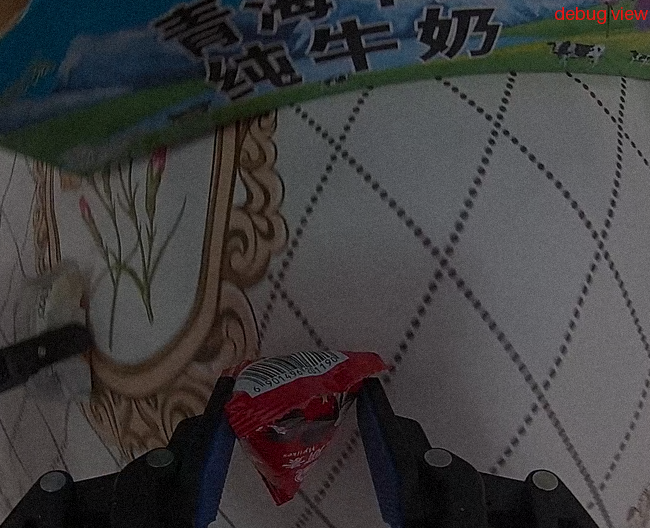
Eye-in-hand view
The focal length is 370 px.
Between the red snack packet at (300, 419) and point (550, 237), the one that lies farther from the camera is point (550, 237).
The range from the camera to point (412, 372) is 132 mm.
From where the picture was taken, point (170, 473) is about 63 mm away.
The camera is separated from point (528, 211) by 127 mm.
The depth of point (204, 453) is 72 mm.
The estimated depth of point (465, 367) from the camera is 127 mm.
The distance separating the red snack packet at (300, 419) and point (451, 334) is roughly 65 mm.
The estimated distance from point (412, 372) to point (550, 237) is 76 mm.
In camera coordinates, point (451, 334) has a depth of 130 mm.
